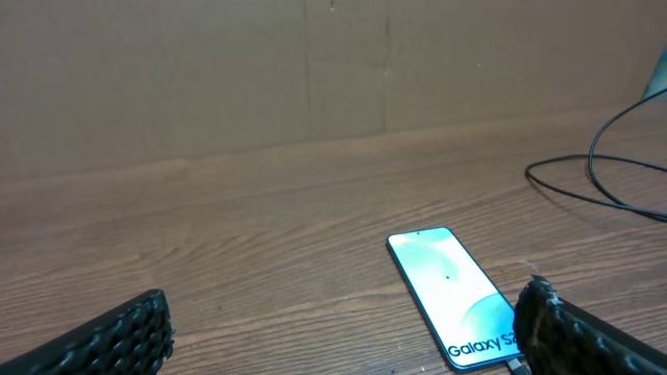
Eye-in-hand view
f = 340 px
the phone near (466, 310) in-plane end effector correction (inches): right 4.5 and down 5.8
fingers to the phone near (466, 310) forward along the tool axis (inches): 5.6
